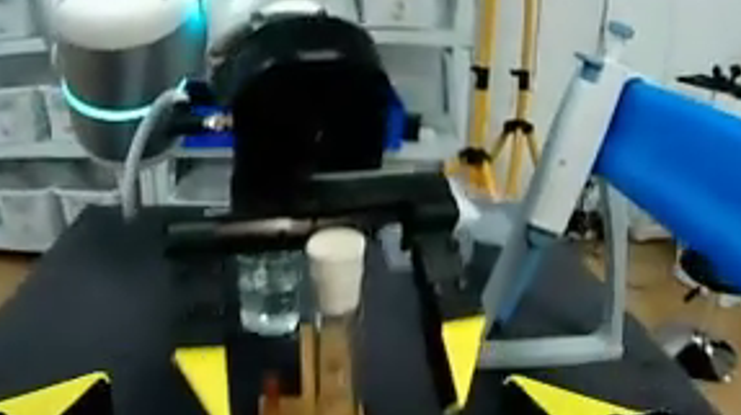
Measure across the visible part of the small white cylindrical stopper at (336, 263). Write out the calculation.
Physical size ≈ 3.4 cm
Edge pixels: (336, 228), (336, 315)
Size in the image = 315 - 228 = 87 px
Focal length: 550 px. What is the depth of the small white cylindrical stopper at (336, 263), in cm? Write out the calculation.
Distance = focal length × physical size / size in the image = 550 × 3.4 / 87 = 21.5 cm
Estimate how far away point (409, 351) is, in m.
0.479
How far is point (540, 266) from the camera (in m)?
0.616
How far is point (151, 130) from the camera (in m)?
0.365
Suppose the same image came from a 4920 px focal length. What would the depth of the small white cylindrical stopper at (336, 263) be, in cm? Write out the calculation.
Distance = focal length × physical size / size in the image = 4920 × 3.4 / 87 = 192.3 cm
